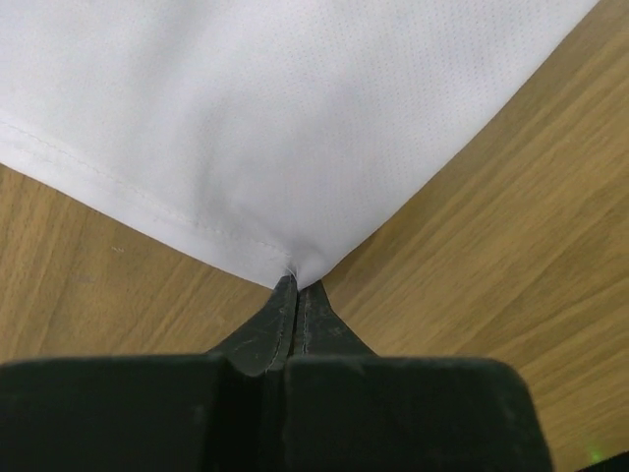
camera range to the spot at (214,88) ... 0.117 m
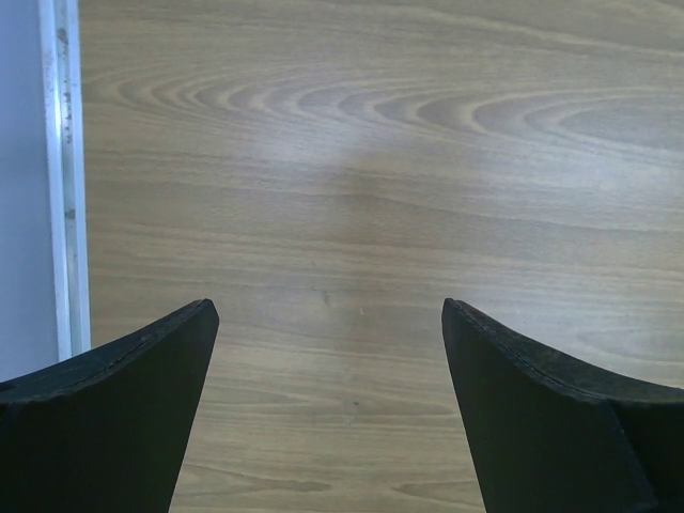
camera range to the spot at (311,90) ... 0.267 m
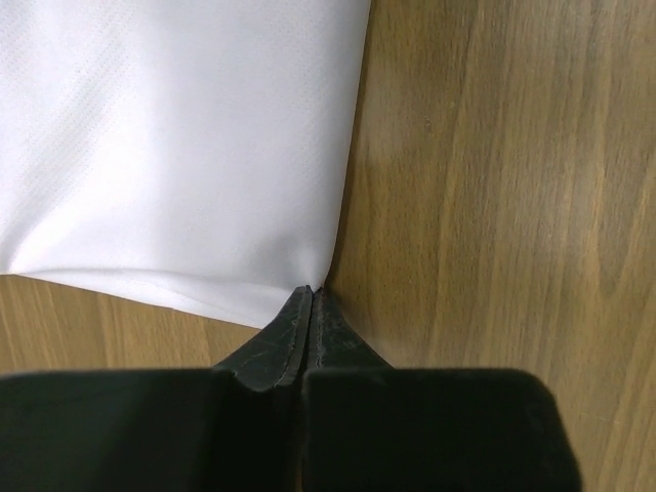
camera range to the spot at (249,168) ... 0.142 m
